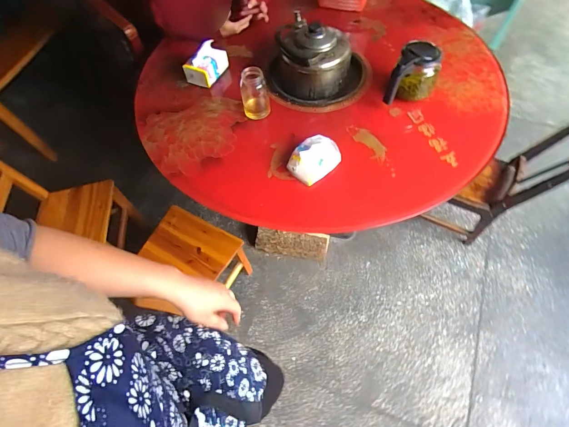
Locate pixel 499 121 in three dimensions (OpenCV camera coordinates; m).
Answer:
(0.635, -0.273, 1.008)

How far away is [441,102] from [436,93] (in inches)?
1.44

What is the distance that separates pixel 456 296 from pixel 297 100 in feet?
3.37

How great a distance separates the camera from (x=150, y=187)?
176.7 cm

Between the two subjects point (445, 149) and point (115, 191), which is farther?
point (115, 191)

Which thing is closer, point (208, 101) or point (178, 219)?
point (208, 101)

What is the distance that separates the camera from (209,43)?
1038mm

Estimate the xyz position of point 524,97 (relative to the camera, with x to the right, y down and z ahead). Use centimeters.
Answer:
(142.4, -68.8, 202.1)

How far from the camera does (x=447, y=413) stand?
1194 mm

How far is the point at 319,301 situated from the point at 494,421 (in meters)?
0.72

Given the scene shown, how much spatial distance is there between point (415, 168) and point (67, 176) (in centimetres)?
179.8

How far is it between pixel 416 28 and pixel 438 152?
2.237ft

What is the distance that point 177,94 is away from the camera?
1.06m

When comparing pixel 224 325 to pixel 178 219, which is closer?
pixel 224 325

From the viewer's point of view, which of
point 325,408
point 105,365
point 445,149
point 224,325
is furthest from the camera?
point 325,408

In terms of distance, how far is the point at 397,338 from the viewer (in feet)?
4.34

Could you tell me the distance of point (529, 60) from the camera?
2.24 metres

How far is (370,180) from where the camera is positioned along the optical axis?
901 millimetres

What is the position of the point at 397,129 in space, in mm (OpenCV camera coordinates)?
(335, -250, 1010)

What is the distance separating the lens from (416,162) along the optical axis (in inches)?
36.76

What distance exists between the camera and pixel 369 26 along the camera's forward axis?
128.8 cm

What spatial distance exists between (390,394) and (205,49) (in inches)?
51.77

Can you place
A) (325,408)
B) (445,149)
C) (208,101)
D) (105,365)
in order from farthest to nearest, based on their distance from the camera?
1. (325,408)
2. (208,101)
3. (445,149)
4. (105,365)
